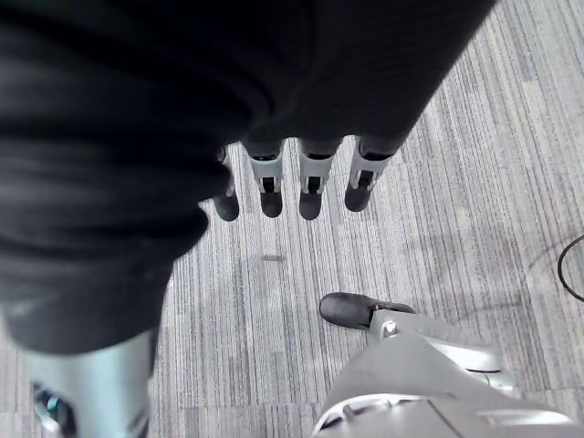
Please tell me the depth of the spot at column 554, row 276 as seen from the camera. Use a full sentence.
The scene depth at the spot at column 554, row 276 is 0.573 m.
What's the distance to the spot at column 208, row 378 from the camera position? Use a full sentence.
The estimated depth of the spot at column 208, row 378 from the camera is 0.620 m.
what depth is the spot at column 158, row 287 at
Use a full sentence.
The distance between the camera and the spot at column 158, row 287 comes out to 0.069 m.
